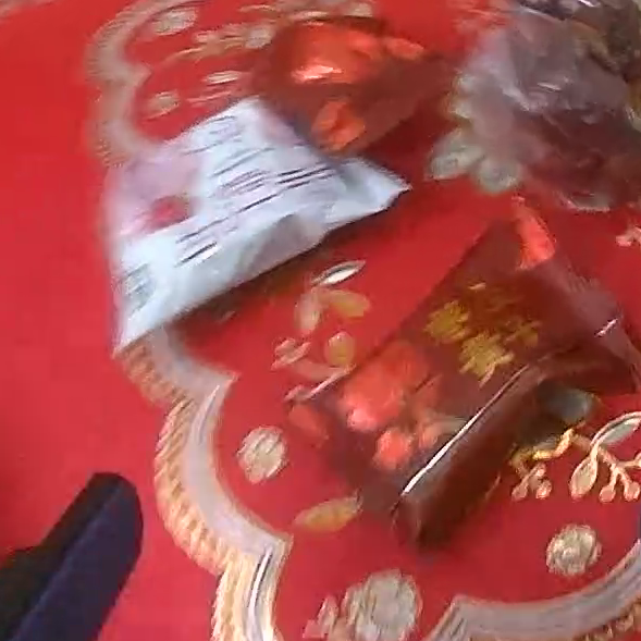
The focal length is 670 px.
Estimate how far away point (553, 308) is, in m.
0.140
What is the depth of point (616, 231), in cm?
16.9
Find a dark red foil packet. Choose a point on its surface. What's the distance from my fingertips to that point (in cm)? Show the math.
Where the fingertips would meet: pixel (387, 466), depth ~ 13.1 cm
Dark red foil packet: pixel (426, 421), depth ~ 13.0 cm
Ahead = object depth - fingertip depth = 13.0 - 13.1 = -0.1 cm
Right of the fingertips ~ 0.8 cm
Down from the fingertips ~ -0.9 cm
Straight-line distance = sqrt(ahead**2 + right**2 + down**2) = sqrt((-0.1)**2 + 0.8**2 + (-0.9)**2) = 1.2 cm
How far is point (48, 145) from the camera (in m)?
0.222
